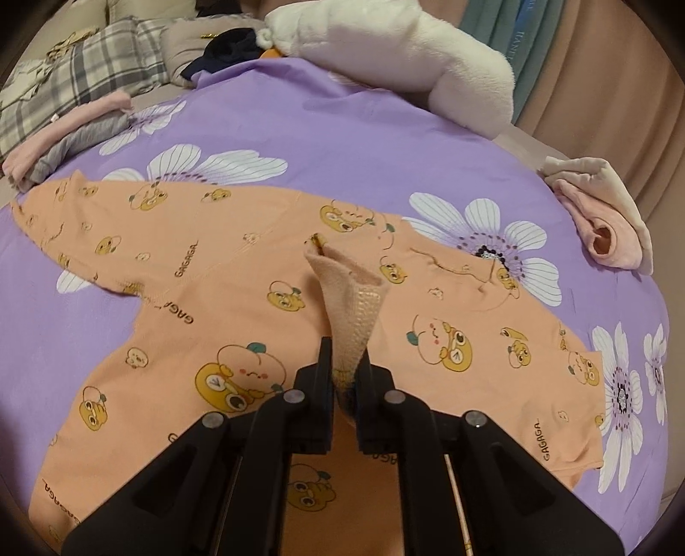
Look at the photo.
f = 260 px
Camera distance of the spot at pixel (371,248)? 204mm
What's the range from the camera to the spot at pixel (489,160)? 329mm
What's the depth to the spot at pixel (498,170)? 326mm
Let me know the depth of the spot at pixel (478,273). 222mm
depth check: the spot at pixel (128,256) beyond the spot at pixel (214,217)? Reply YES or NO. NO
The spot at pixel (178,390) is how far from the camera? 104mm
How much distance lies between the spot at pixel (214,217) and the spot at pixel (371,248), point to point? 126mm
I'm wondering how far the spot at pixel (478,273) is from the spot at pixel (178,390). 247mm
